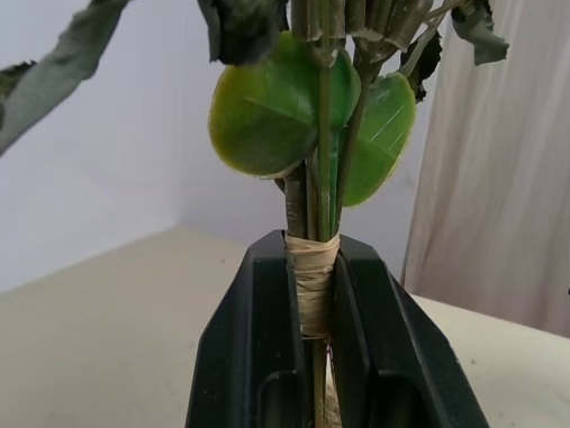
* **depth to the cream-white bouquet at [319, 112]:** 8 cm
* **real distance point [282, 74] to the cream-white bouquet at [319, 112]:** 1 cm
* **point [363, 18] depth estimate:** 7 cm
